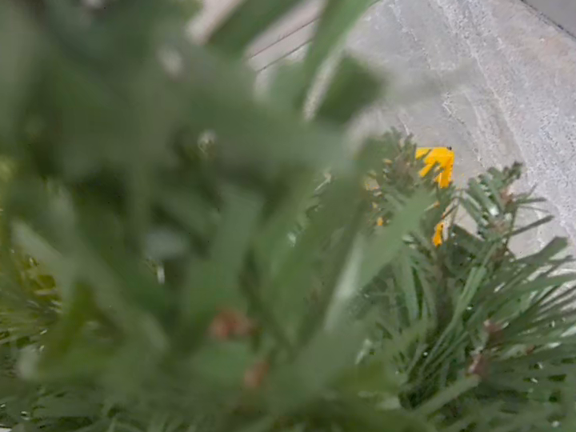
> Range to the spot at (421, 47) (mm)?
589 millimetres
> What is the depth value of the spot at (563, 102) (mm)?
558 millimetres
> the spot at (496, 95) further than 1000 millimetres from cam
No
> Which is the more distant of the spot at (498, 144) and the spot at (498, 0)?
The spot at (498, 0)
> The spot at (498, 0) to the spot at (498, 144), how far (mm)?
181 millimetres
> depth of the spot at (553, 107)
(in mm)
554 millimetres
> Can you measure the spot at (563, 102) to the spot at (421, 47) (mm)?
141 millimetres
